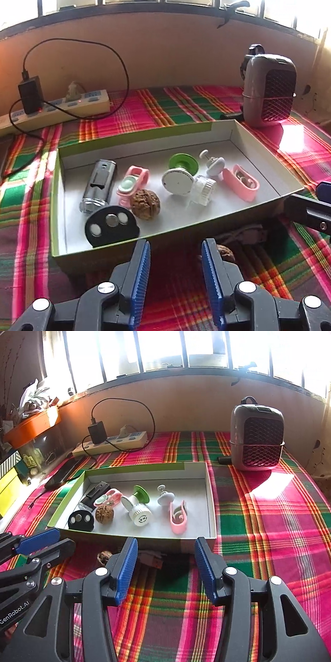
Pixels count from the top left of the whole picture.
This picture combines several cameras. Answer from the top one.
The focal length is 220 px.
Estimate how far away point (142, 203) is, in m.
0.191
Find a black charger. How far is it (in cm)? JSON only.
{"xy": [31, 95], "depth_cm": 31.9}
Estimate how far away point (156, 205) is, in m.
0.197
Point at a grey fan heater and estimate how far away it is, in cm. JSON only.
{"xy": [269, 92], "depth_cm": 30.9}
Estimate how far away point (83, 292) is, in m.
0.151
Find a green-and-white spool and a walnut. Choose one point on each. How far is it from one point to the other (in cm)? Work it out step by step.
Green-and-white spool: at (178, 179), depth ≈ 21.6 cm
Walnut: at (145, 199), depth ≈ 19.4 cm
Difference in the image plane ≈ 3.5 cm
Depth difference = 21.6 - 19.4 = 2.2 cm
Total distance = √(difference in the image plane² + depth difference²) = √(3.5² + 2.2²) = 4.1 cm
